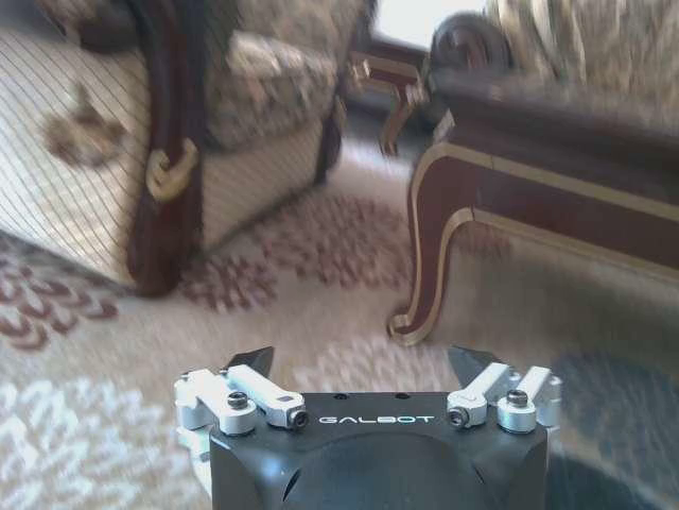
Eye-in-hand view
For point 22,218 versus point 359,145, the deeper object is point 359,145.
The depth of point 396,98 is 179.9cm.
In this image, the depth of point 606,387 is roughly 82.5cm.
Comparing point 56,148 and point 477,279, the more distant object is point 477,279.
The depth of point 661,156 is 53.6cm.
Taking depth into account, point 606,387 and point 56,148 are 100.6cm apart.
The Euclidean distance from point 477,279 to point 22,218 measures 100.6cm.
